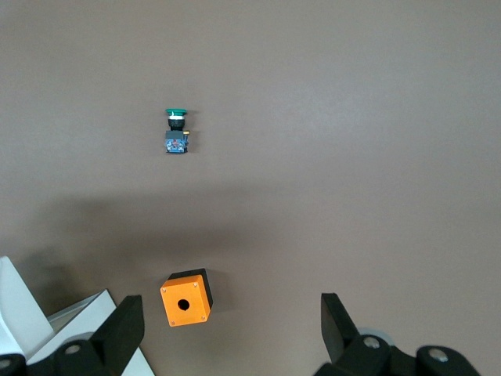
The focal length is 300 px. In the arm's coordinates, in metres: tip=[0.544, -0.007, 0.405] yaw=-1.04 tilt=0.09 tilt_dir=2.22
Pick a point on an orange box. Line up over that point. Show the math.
Orange box: pixel (185, 293)
Where the gripper would land: (264, 193)
Gap right in the picture ≈ -0.141 m
Gap up in the picture ≈ -0.175 m
Picture right, in the arm's axes = (cos(yaw), sin(yaw)) = (cos(-1.04), sin(-1.04)) = (0.506, -0.862)
Picture up, in the arm's axes = (-sin(yaw), cos(yaw)) = (0.862, 0.506)
Move = gap right * picture right + gap up * picture up = -0.141 * (0.506, -0.862) + (-0.175) * (0.862, 0.506) = (-0.222, 0.033) m
Goal = tip + move = (0.544, -0.007) + (-0.222, 0.033) = (0.322, 0.026) m
Length of the move = sqrt((-0.222)^2 + 0.033^2) = 0.224 m
Lined up to begin with (within 0.02 m)? 0.224 >= 0.02, so no
